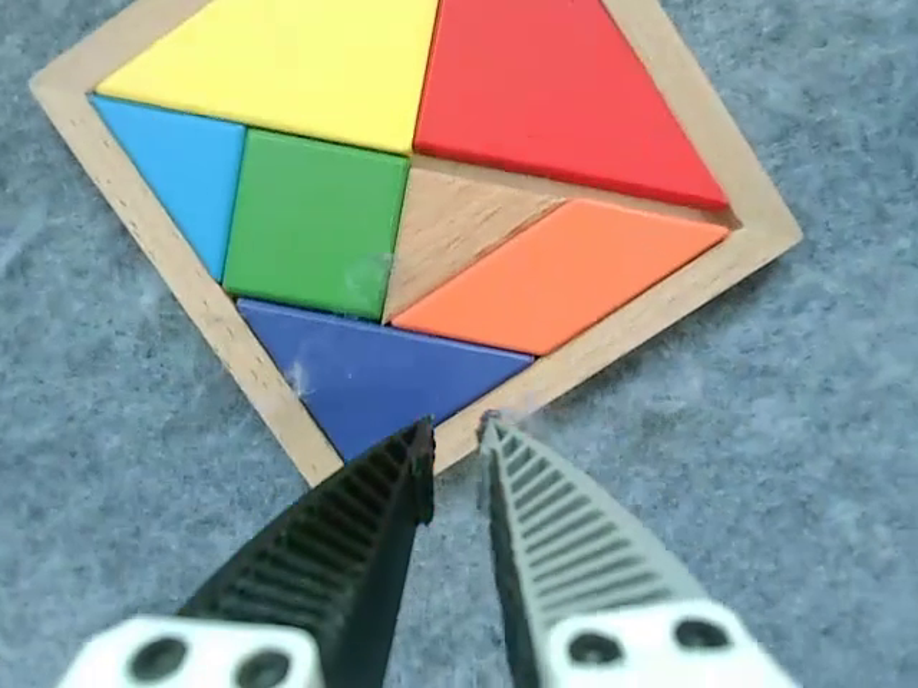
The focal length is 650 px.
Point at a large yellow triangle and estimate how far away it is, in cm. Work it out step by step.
Pixel: (286, 65)
Edges: (170, 32), (423, 78)
Size in pixels = sqrt((423 - 170)^2 + (78 - 32)^2) = 257 px
Real size ≈ 5.4 cm
Depth = focal length * real size / size in pixels = 650 * 5.4 / 257 = 13.7 cm
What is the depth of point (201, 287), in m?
0.14
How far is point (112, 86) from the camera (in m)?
0.14
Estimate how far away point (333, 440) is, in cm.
14.7
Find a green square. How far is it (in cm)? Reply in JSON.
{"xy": [316, 215], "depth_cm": 13.9}
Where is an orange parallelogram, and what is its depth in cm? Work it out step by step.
Pixel: (561, 273)
Edges: (527, 226), (591, 324)
Size in pixels = sqrt((591 - 527)^2 + (324 - 226)^2) = 117 px
Real size ≈ 2.5 cm
Depth = focal length * real size / size in pixels = 650 * 2.5 / 117 = 13.9 cm
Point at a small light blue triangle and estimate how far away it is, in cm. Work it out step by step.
Pixel: (178, 156)
Edges: (154, 191), (244, 127)
Size in pixels = sqrt((244 - 154)^2 + (191 - 127)^2) = 110 px
Real size ≈ 2.4 cm
Depth = focal length * real size / size in pixels = 650 * 2.4 / 110 = 14.2 cm
